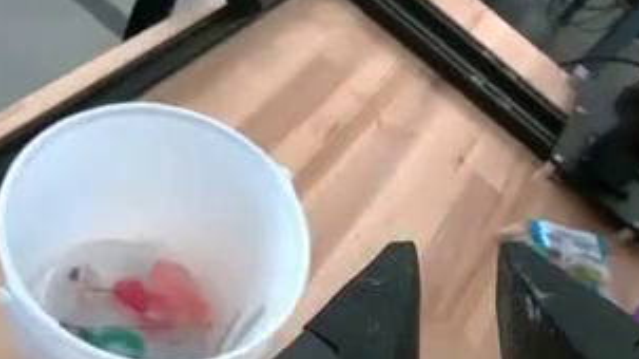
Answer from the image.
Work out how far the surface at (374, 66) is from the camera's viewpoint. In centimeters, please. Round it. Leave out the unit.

67

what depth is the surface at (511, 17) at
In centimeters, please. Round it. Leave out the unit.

251

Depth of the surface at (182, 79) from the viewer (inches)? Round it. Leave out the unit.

22

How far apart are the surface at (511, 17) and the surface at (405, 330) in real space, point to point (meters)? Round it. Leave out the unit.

2.62

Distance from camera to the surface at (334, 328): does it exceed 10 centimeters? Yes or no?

No.

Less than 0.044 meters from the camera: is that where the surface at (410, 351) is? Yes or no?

No.

